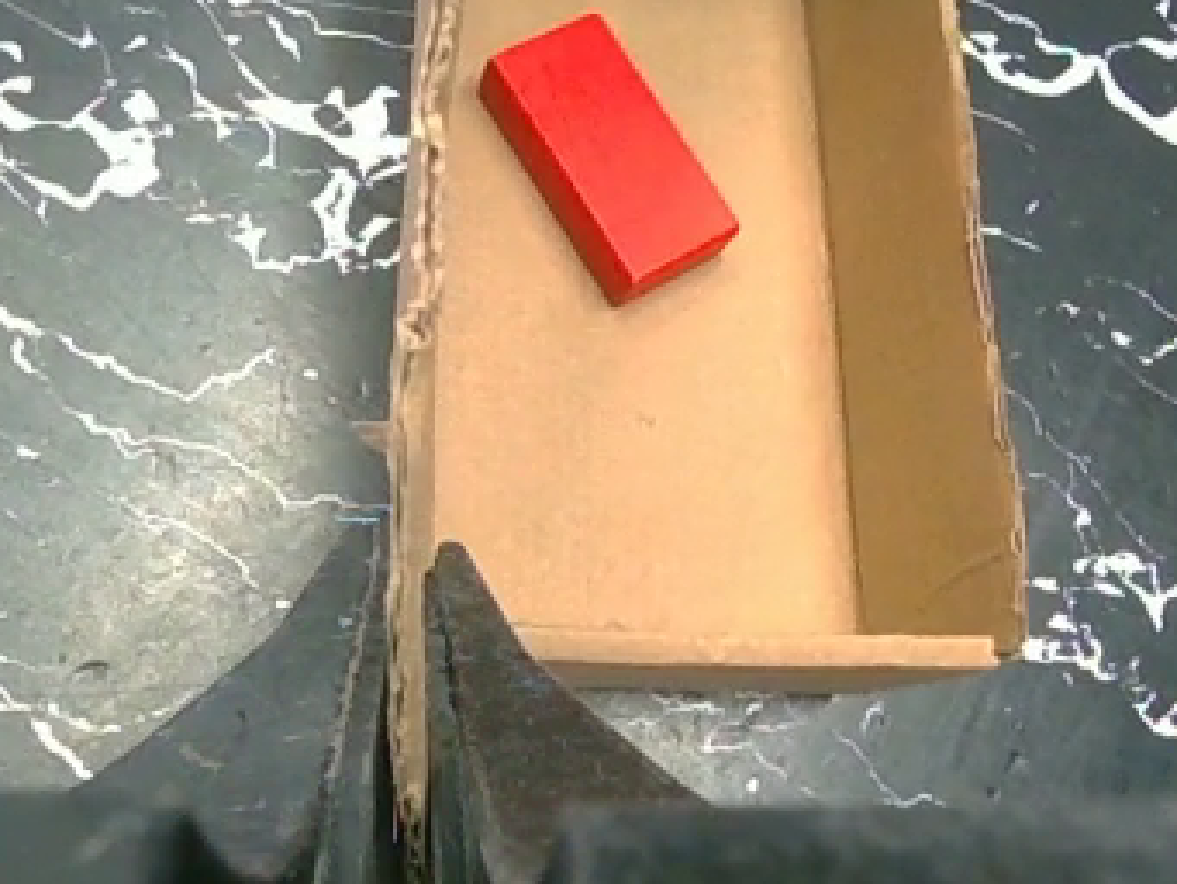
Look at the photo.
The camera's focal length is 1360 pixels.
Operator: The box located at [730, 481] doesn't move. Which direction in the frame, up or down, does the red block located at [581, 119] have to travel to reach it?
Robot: Down
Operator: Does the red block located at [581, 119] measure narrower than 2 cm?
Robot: No
